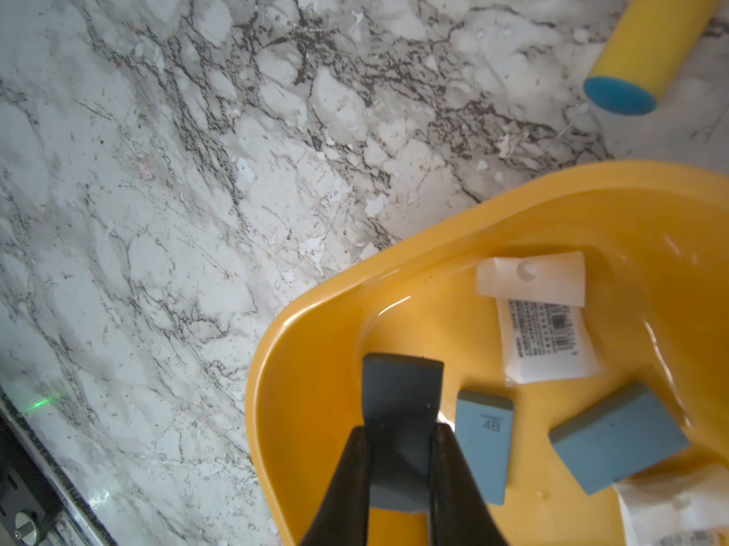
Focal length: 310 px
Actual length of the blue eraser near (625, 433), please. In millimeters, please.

I'd guess 44 millimeters.

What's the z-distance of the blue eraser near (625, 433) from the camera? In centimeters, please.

About 12.3 centimeters.

